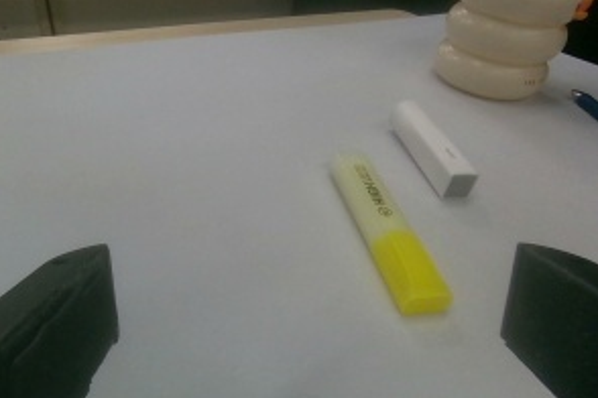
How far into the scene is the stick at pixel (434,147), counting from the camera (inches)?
approx. 10.9 in
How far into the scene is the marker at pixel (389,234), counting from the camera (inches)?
approx. 8.5 in
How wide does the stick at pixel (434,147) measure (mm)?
approx. 25 mm
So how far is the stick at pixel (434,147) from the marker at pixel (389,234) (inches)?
approx. 3.7 in
